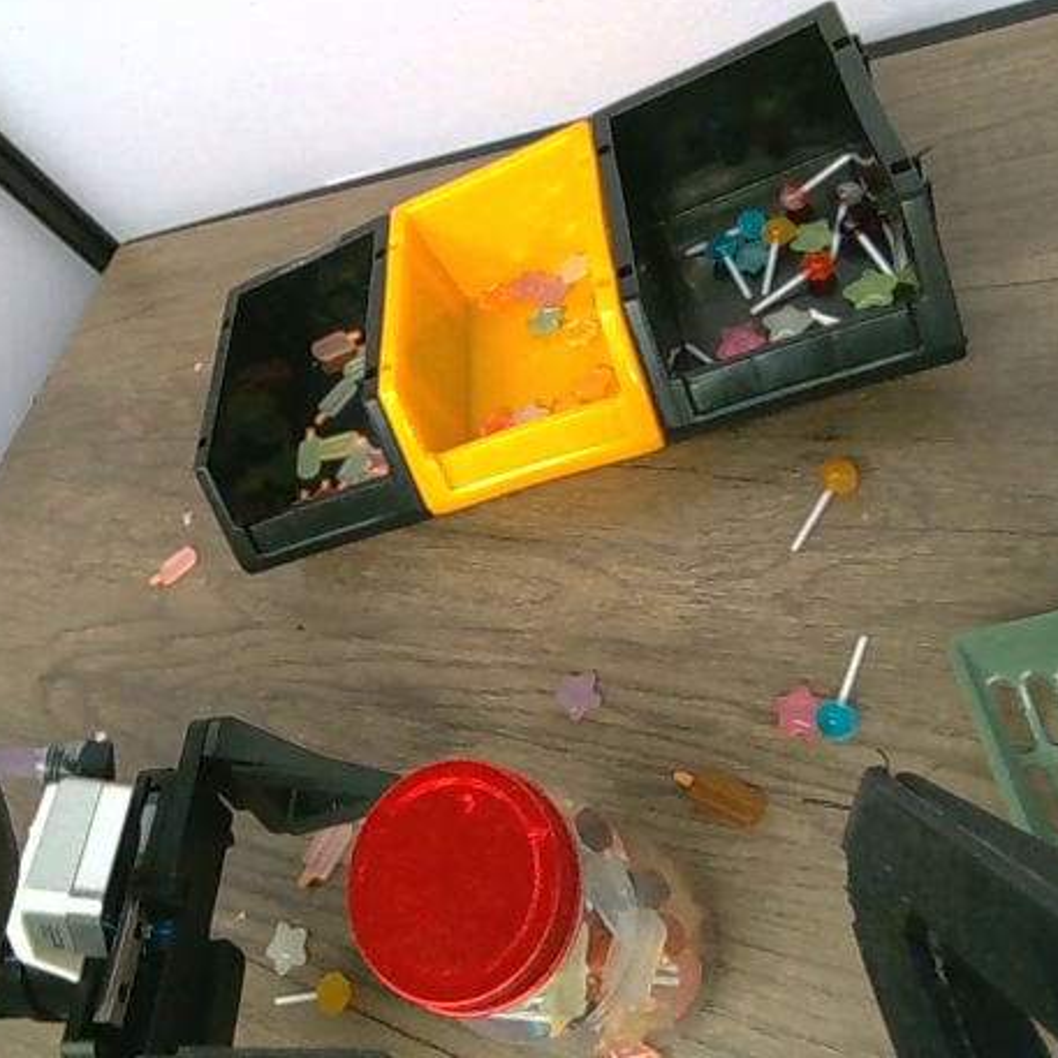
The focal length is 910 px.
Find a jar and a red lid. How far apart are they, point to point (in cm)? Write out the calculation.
Jar: at (512, 913), depth ~ 22.7 cm
Red lid: at (466, 862), depth ~ 23.9 cm
Offset in the image plane ~ 1.4 cm
Depth offset = 23.9 - 22.7 = 1.2 cm
Total distance = sqrt(offset in the image plane**2 + depth offset**2) = sqrt(1.4**2 + 1.2**2) = 1.8 cm
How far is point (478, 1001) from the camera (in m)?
0.223
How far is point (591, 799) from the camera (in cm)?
36.7
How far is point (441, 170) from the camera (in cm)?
65.7
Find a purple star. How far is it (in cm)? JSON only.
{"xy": [579, 698], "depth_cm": 39.2}
